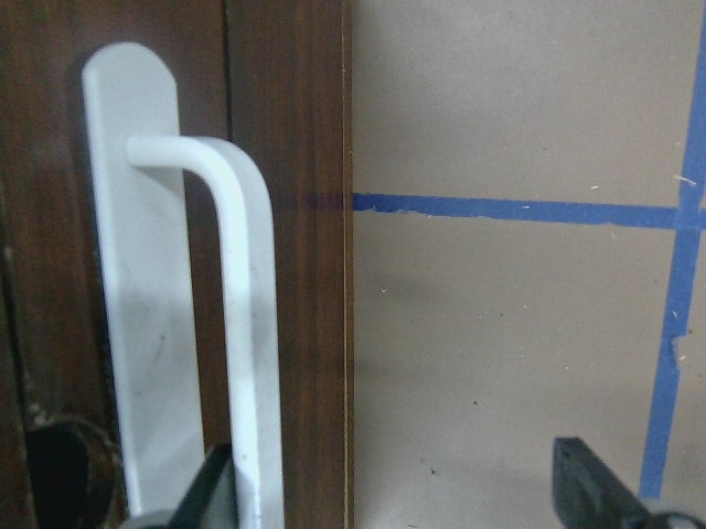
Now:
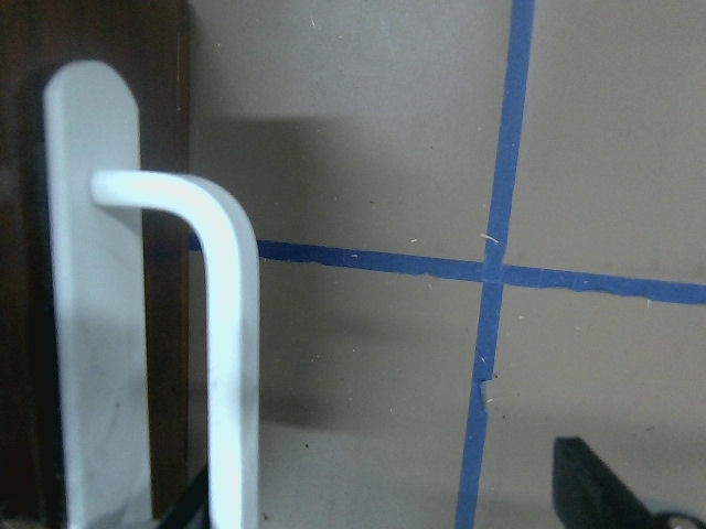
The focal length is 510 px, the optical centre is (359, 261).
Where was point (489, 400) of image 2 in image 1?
[681, 357]
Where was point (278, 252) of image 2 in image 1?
[443, 208]
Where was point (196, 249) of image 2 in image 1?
[361, 209]
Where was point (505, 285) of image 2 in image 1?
[703, 232]
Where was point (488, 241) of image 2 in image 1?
[682, 183]
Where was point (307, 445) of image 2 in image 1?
[475, 402]
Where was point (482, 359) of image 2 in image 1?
[674, 314]
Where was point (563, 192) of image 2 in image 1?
out of view
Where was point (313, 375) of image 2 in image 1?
[482, 332]
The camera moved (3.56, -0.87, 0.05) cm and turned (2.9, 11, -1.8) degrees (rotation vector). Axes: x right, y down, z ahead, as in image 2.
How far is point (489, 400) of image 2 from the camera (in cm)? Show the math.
Same point in image 1: (681, 357)
Lens distortion: small
Corrected for the turn = (681, 357) rotated by (-2.9, -11, 1.8) degrees = (557, 382)
Disparity in x = 557 - 489 = 68 px
Pixels from centre = 557 - 359 = 198 px
Depth = (focal length * move right - pixels from centre * move ahead) / disparity = (510 * 3.56 - 198 * 0.05) / 68 = (1815.6 - 9.9) / 68 = 1805.7 / 68 = 26.6 cm
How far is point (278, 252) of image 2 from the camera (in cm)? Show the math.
Same point in image 1: (443, 208)
Lens distortion: small
Corrected for the turn = (443, 208) rotated by (-2.9, -11, 1.8) degrees = (345, 236)
Disparity in x = 345 - 278 = 67 px
Pixels from centre = 345 - 359 = -14 px
Depth = (focal length * move right - pixels from centre * move ahead) / disparity = (510 * 3.56 - (-14) * 0.05) / 67 = (1815.6 - (-0.7)) / 67 = 1816.3 / 67 = 27.1 cm
